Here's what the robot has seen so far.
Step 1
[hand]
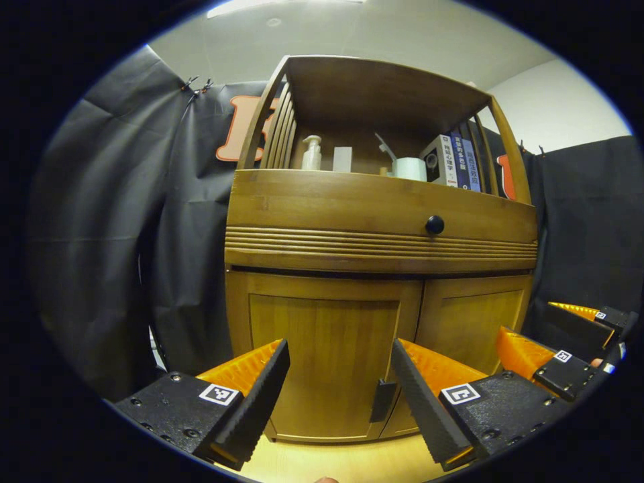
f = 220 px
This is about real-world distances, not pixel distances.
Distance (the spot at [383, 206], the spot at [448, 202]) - 100 mm
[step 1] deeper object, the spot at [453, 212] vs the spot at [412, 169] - The spot at [412, 169]
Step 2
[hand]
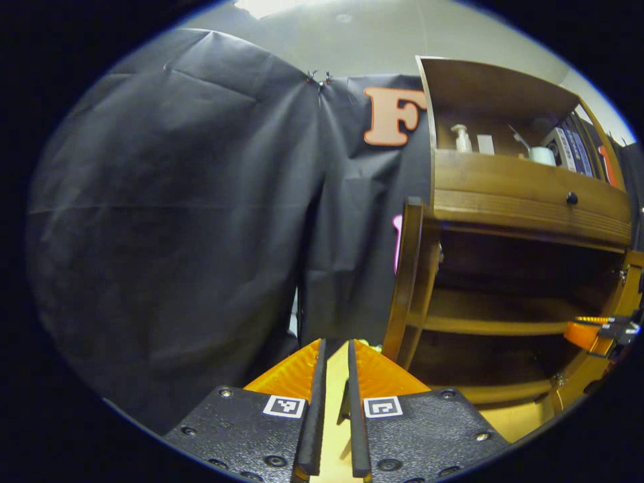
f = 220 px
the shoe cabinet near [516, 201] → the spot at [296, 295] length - 716 mm
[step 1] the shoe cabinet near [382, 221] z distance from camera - 260 mm
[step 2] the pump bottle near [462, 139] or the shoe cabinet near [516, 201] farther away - The pump bottle
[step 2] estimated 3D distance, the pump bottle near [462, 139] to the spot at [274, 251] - 672 mm
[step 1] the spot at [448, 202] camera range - 260 mm
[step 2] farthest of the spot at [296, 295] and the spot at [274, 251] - The spot at [296, 295]
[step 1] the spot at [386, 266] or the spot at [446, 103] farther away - The spot at [446, 103]
